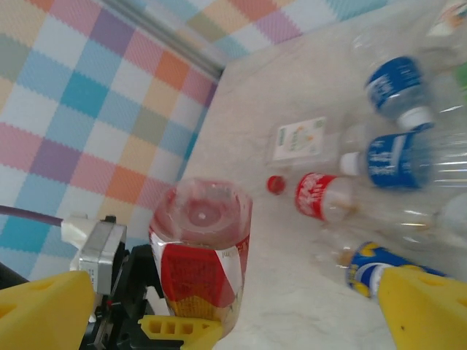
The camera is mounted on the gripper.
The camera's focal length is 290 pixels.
Which image half, right or left, should the arm drop a lid in so it shares a side with the white lid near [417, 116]?
=> right
If the camera pans steadily, which direction, left or right, makes the white lid drop out of view soonest?
=> left
Which way should the gripper move sideways to back away from the bottle near [399, 95], right or left, from the camera's view?
=> left
